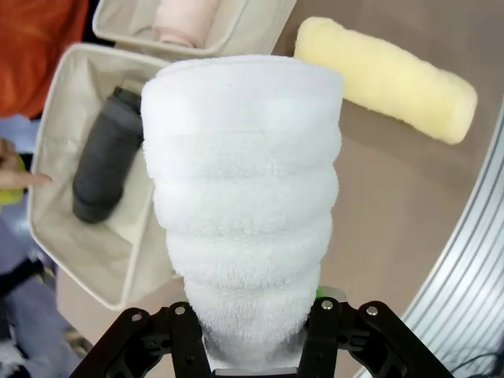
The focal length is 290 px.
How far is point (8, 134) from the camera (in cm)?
163.1
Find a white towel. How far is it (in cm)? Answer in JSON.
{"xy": [244, 205], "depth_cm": 8.5}
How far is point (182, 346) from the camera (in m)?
0.085
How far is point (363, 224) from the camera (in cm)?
33.7
